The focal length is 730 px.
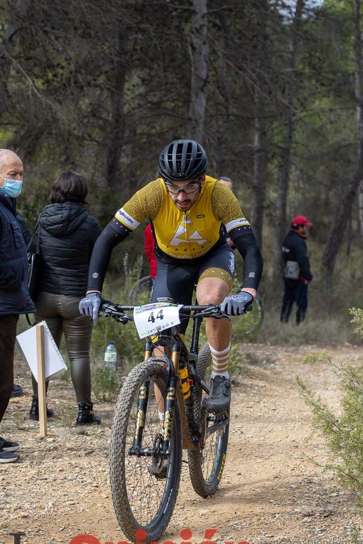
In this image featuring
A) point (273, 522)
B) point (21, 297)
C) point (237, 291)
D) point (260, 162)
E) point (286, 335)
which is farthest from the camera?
point (260, 162)

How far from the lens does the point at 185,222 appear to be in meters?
4.35

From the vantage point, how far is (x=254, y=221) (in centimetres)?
1700

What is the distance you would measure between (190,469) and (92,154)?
9670 mm

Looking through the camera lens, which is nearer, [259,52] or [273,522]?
[273,522]

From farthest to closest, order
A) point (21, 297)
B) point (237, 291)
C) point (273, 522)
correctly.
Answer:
point (237, 291)
point (21, 297)
point (273, 522)

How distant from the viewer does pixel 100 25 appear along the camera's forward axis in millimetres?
11154

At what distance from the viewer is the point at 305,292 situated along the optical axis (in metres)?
13.1

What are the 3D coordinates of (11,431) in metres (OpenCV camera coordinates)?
(-1.36, 1.28, 5.89)

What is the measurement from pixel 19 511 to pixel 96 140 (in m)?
8.71

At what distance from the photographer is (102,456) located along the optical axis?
5.44m

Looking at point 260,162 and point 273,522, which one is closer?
point 273,522

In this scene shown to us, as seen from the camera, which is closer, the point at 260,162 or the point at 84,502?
the point at 84,502

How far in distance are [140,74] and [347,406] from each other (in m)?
10.7

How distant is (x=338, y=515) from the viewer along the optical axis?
4.31m

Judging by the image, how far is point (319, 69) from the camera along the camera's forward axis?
14751 millimetres

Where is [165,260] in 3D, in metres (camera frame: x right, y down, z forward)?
(-0.10, -0.07, 4.54)

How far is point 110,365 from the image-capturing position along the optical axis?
7029 millimetres

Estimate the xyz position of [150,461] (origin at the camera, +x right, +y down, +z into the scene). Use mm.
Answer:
(-164, 995, 3879)

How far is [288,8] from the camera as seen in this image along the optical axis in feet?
44.4

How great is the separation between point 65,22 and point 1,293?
704cm

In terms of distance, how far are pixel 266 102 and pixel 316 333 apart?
14.8 ft

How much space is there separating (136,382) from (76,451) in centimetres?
212
